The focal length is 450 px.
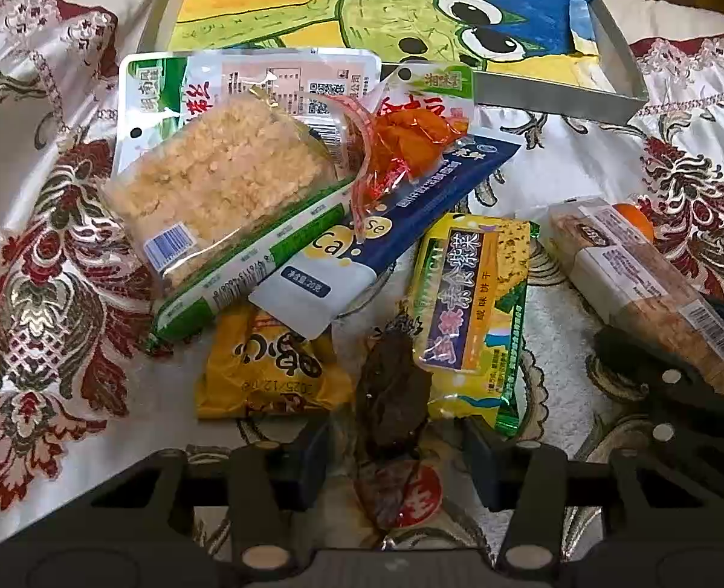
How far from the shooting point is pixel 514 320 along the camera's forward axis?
6.91 inches

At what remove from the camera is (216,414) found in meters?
0.16

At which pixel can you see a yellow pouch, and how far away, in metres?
(268, 370), 0.170 metres

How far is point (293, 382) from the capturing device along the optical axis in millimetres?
168

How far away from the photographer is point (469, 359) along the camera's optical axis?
0.17 m

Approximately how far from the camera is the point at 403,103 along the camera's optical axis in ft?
0.76

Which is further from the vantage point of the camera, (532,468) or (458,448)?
(458,448)

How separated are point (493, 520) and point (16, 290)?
22.4 cm

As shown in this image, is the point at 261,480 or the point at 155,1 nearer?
the point at 261,480

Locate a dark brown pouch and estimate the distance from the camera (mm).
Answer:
(392, 394), 154 mm

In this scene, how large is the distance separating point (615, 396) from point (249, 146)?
19.7 cm

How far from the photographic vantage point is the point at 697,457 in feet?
0.31

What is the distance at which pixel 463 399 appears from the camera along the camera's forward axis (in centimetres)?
15.9

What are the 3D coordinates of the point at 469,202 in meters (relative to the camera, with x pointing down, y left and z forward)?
(-0.050, -0.058, 0.235)

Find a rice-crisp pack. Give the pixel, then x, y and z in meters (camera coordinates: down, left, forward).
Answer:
[220, 190], at (-0.048, 0.066, 0.196)

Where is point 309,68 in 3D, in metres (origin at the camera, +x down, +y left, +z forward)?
(-0.128, 0.032, 0.230)

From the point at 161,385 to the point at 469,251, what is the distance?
146mm

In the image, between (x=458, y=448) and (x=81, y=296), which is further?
(x=81, y=296)

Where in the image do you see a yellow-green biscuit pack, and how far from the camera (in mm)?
[474,310], 181 mm

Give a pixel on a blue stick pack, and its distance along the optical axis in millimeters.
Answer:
[395, 219], 201 millimeters

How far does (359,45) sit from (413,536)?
0.29 meters

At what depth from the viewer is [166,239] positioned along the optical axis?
0.18m
